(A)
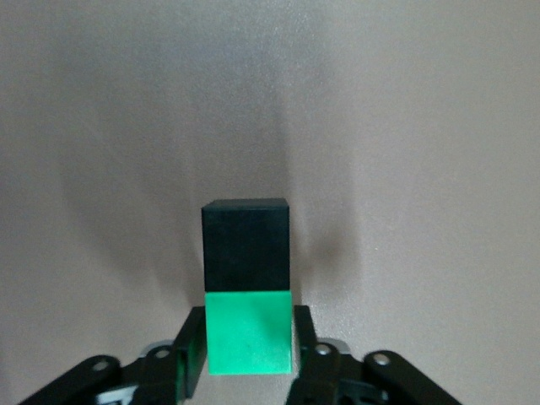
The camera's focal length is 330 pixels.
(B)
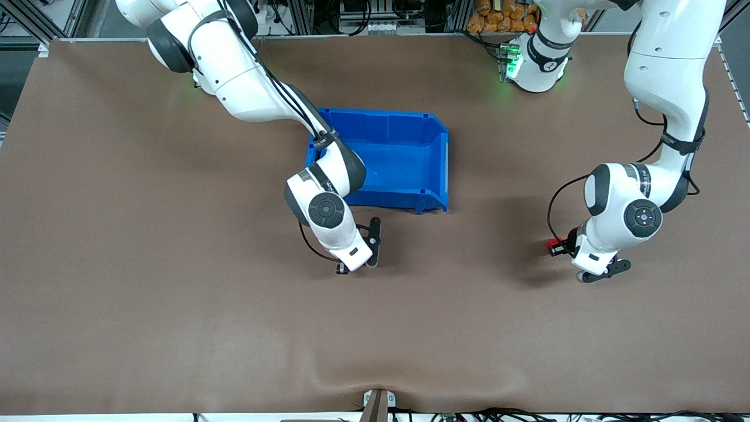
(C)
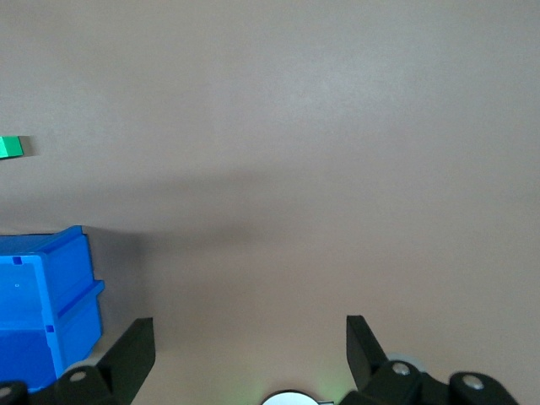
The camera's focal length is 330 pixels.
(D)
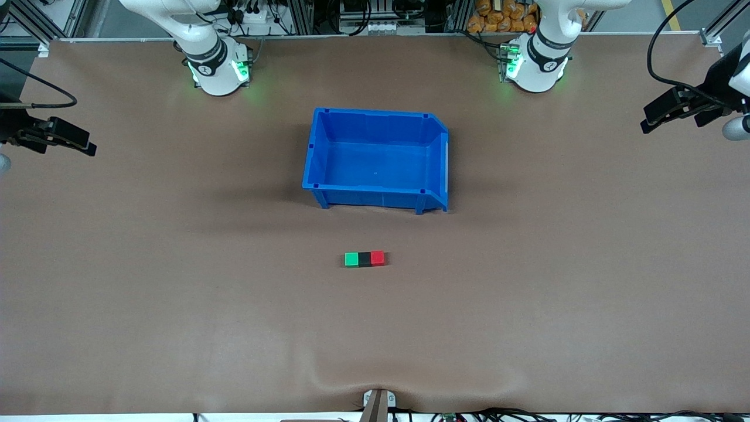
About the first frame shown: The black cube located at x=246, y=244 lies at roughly 127 mm from the camera.
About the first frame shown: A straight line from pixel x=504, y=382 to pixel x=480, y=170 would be 113 mm long.
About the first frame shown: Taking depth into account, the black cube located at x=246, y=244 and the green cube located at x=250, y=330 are 35 mm apart.
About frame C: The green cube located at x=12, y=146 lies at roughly 568 mm from the camera.
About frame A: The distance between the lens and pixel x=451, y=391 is 171 mm.
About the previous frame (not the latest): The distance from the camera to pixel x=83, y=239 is 619 mm.
